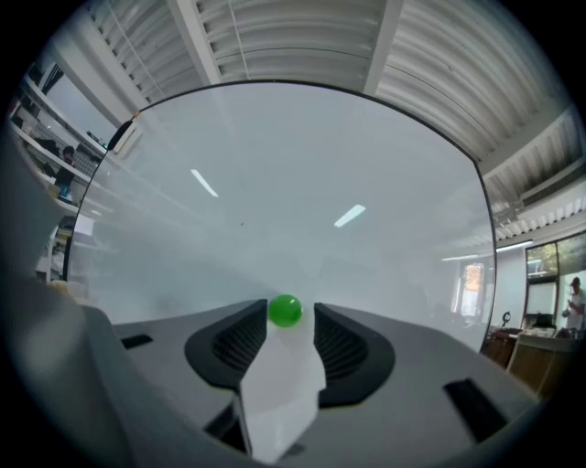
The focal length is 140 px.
By how much does the camera's distance to pixel column 224, row 131 exceed its distance to pixel column 300, row 196? Measure in cm. 3.1 centimetres.
Can you tell how far pixel column 265, row 263 is from the camera? Measure in cm. Approximately 13.0 centimetres.
Which would the camera see as farther away: pixel column 290, row 307 or pixel column 360, row 143? My answer is pixel column 360, row 143.
How far off is pixel column 339, row 143 from whoever took this picture? Measure in cm. Its depth is about 16.8 centimetres.
Could you estimate how far pixel column 411, row 189 is from the camera? Measure in cm. The depth is 15.0 centimetres.
Straight-line distance, pixel column 224, row 131 to pixel column 360, row 143? Measure in cm. It comes to 20.8 centimetres.
how far is pixel column 339, row 143 from pixel column 265, row 263 in real life
Measure in cm. About 18.4 centimetres.
